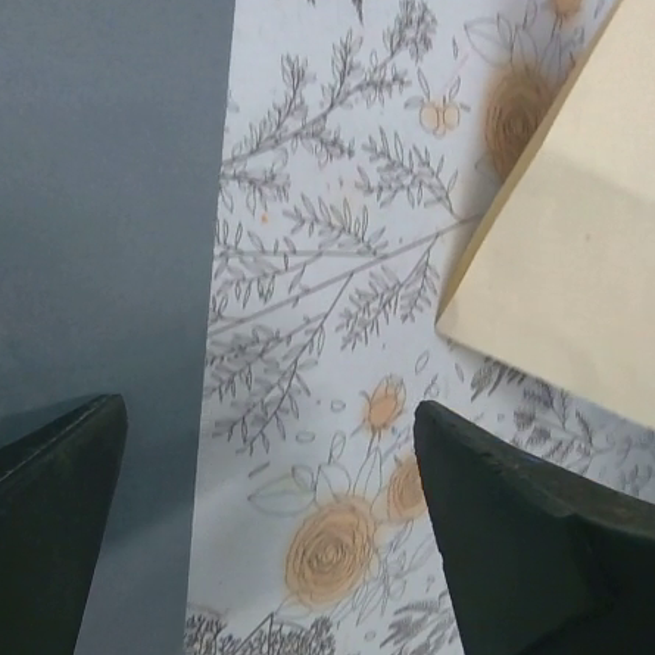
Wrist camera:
the envelope near (598, 278) left or right of hand - right
forward gripper travel left to the envelope near (598, 278) - 2.5 inches
